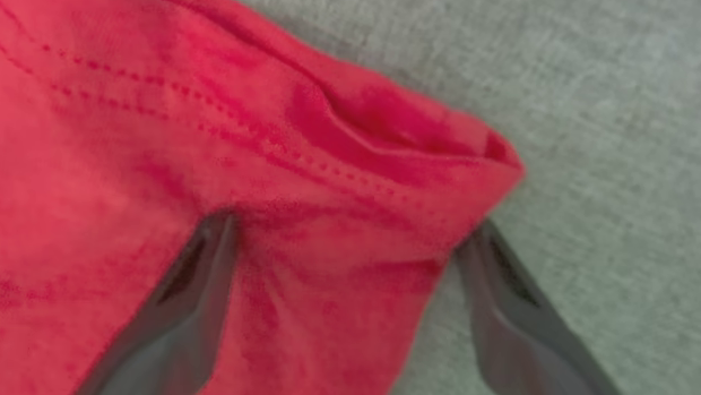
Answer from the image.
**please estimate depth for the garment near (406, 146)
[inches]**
Approximately 4.0 inches.

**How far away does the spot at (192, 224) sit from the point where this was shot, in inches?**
4.2 inches or so.

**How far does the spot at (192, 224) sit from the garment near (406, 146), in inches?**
1.7 inches

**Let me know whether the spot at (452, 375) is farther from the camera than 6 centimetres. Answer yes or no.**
Yes.

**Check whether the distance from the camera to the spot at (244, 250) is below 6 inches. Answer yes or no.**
Yes.

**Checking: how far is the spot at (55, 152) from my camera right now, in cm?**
Roughly 10.2 centimetres.

